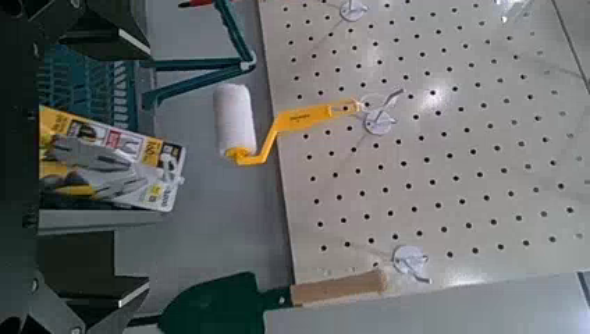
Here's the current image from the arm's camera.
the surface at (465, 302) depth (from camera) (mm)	363
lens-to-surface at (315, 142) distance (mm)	398
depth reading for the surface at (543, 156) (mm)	363
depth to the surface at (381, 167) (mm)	383
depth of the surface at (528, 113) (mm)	375
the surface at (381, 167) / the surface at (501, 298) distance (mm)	212
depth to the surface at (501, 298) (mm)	359
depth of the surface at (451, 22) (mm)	413
